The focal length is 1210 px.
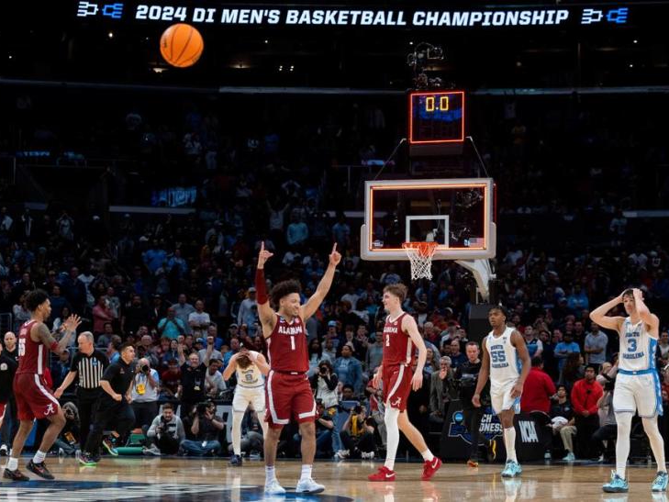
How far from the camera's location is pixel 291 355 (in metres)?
12.3

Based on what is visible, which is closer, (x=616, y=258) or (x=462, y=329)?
(x=462, y=329)

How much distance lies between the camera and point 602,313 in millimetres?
13639

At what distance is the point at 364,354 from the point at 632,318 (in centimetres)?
1063

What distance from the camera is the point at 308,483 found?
480 inches

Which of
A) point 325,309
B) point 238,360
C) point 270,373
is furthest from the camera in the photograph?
point 325,309

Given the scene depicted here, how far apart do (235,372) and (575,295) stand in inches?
370

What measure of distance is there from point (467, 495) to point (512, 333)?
13.0ft

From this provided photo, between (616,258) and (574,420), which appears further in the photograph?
(616,258)

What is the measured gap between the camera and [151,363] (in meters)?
23.3

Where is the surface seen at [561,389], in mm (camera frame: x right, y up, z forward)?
(3834, -2344, 20457)

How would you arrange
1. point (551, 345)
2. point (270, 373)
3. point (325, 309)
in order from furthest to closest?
1. point (325, 309)
2. point (551, 345)
3. point (270, 373)

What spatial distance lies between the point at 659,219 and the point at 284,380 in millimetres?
24322

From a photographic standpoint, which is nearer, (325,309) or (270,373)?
(270,373)

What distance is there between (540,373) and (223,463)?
5412mm

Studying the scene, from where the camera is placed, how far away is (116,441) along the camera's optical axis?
21.7 m

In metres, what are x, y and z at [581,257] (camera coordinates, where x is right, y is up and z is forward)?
(6.46, -0.17, 31.64)

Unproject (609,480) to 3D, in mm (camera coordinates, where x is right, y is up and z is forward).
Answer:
(3331, -2776, 14631)

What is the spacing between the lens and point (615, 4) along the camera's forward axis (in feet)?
120

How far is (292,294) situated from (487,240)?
7841 millimetres

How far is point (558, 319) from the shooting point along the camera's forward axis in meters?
26.8

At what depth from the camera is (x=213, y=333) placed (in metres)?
23.7

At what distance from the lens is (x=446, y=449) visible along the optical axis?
2007cm
